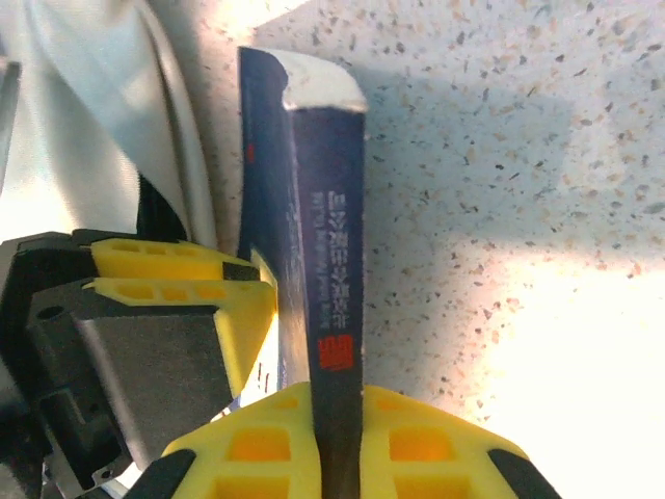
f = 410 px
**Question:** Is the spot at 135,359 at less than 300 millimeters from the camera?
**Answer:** yes

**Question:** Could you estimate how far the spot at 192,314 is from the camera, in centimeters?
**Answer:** 11.7 centimeters

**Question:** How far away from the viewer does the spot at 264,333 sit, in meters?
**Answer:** 0.147 meters

